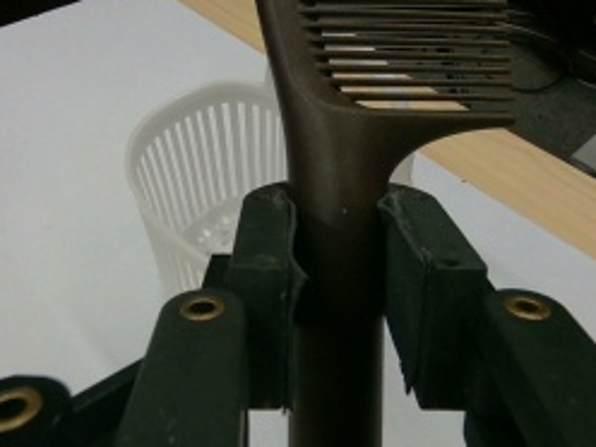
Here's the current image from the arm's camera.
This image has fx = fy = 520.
Query: how far away is point (x=587, y=253) from the camera in this shot
Result: 34.7 centimetres
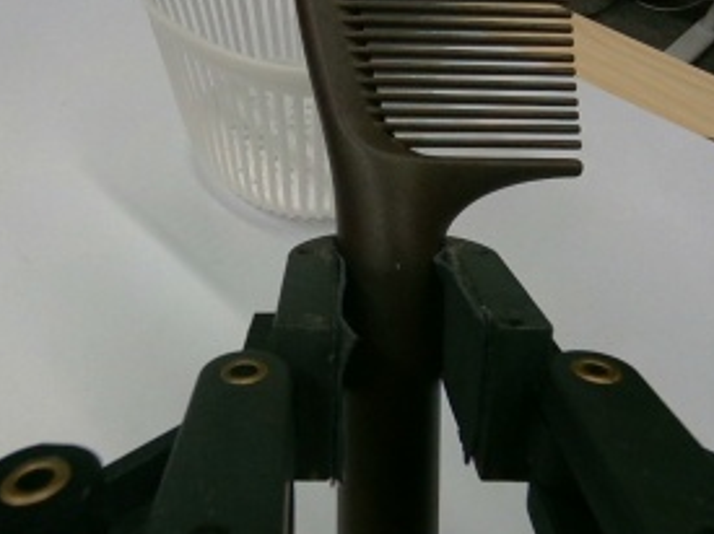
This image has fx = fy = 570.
Query: how far away is point (x=575, y=421) from the camera in this shot
Result: 6.2 centimetres
